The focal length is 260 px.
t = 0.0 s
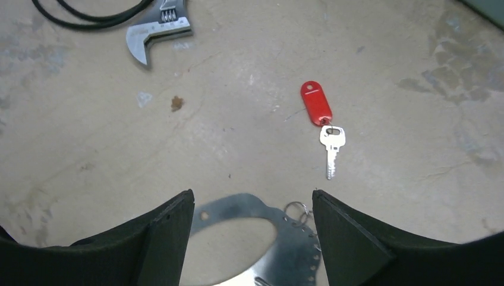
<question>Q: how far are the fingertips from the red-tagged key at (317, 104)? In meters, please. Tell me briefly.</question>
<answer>Something like 0.155 m.</answer>
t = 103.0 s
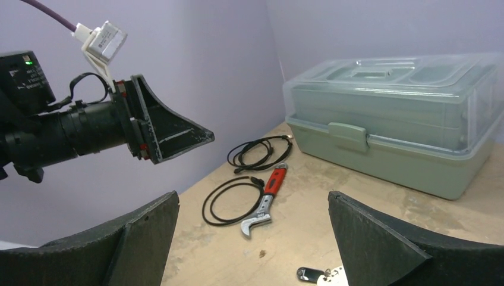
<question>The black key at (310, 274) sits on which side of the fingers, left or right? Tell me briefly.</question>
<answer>I'd say right.</answer>
